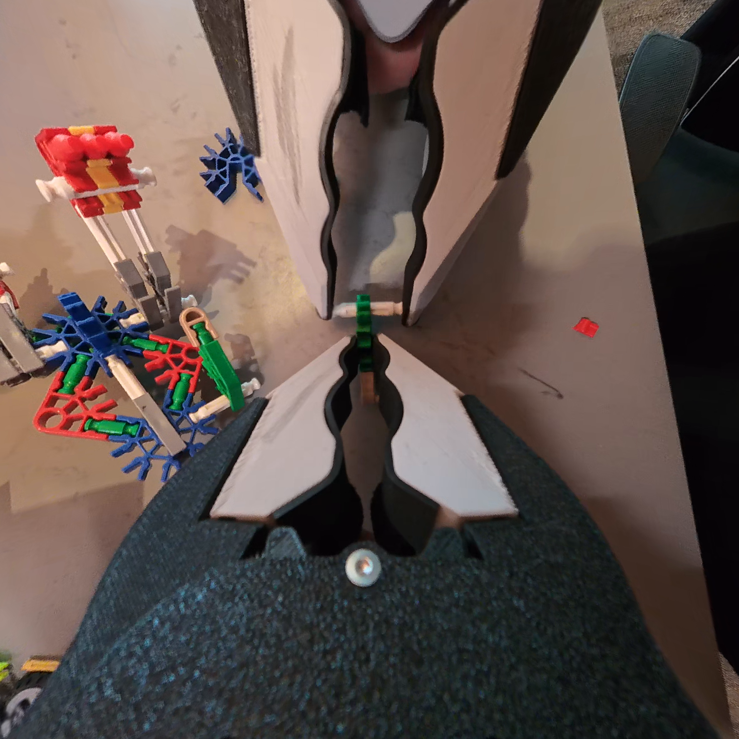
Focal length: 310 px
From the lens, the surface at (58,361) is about 13 centimetres away.
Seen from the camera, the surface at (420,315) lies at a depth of 14 centimetres.
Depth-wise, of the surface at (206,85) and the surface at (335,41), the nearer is the surface at (335,41).
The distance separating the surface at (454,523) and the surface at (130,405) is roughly 17 centimetres.
